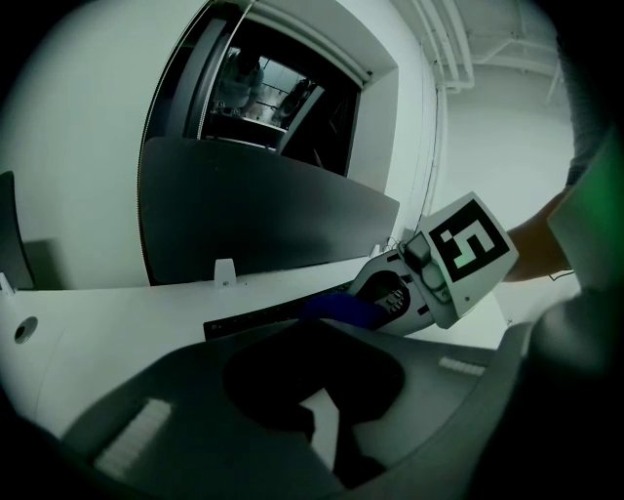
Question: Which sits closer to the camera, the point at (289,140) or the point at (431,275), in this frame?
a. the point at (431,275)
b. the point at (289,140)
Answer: a. the point at (431,275)

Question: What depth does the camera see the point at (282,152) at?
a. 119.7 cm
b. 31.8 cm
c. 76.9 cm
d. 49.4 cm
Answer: a. 119.7 cm

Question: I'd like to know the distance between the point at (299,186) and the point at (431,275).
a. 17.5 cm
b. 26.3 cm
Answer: b. 26.3 cm

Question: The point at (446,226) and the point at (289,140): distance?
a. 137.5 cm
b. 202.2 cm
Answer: a. 137.5 cm

